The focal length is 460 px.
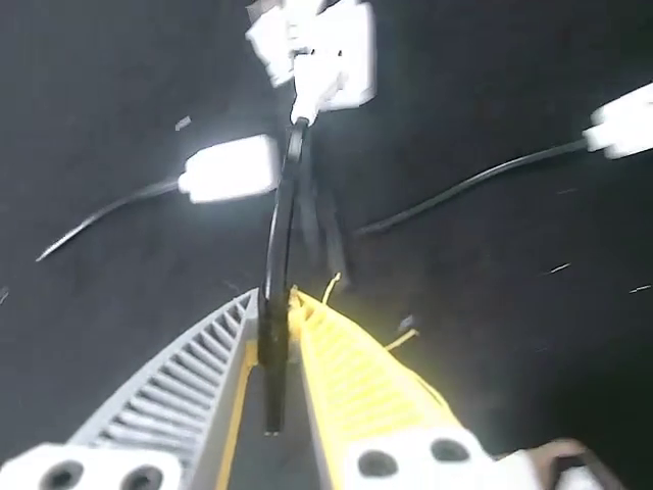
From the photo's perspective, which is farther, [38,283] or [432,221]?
[38,283]

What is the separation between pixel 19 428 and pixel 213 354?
13.42 inches

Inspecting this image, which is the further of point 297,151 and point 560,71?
point 560,71

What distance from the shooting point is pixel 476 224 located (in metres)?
0.262

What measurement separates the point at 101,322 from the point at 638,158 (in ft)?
1.141

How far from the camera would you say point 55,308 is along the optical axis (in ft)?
1.131

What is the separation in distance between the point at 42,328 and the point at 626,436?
38.3 cm

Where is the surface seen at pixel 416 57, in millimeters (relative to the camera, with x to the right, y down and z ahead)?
(60, -106, 273)

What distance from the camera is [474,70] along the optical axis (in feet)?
0.865

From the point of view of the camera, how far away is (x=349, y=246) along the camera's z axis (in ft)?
0.922

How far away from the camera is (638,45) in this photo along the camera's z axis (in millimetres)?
241

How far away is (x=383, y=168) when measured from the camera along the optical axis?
0.908 ft

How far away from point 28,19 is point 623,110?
0.410 metres

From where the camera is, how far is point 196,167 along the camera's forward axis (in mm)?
311

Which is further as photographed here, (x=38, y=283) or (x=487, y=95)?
(x=38, y=283)

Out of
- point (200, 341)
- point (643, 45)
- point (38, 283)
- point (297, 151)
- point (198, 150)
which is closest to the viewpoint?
point (200, 341)

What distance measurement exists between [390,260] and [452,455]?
201mm

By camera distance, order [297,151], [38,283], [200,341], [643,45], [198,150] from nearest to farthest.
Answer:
[200,341] → [297,151] → [643,45] → [198,150] → [38,283]

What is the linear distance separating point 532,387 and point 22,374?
1.160 ft

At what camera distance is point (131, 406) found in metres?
0.087

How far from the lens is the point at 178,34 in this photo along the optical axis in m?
0.318

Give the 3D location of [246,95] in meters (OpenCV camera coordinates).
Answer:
(-0.044, -0.093, 0.302)

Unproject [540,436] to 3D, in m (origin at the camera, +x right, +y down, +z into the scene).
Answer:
(0.122, 0.107, 0.252)
